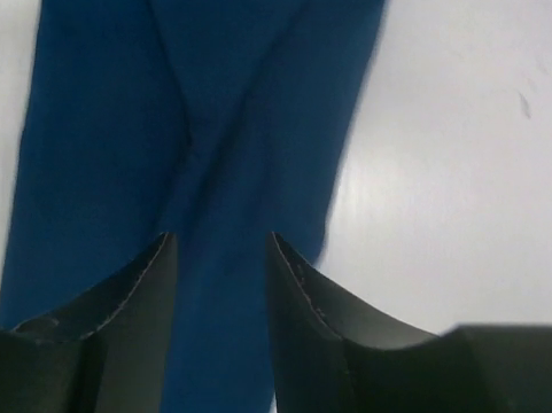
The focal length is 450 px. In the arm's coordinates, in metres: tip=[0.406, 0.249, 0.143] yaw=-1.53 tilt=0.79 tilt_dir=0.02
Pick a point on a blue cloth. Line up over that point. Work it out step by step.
Blue cloth: pixel (204, 45)
Going straight down, the gripper lands at: (215, 203)
Error right in the picture ≈ -0.005 m
Error up in the picture ≈ 0.092 m
Picture right, in the arm's axes = (cos(yaw), sin(yaw)) = (cos(-1.53), sin(-1.53)) = (0.041, -0.999)
Picture up, in the arm's axes = (-sin(yaw), cos(yaw)) = (0.999, 0.041)
Move = error right * picture right + error up * picture up = -0.005 * (0.041, -0.999) + 0.092 * (0.999, 0.041) = (0.092, 0.009) m
Goal = tip + move = (0.406, 0.249) + (0.092, 0.009) = (0.498, 0.258) m
Length of the move = sqrt(0.092^2 + 0.009^2) = 0.092 m
Lined up to begin with (within 0.02 m)? 0.092 >= 0.02, so no
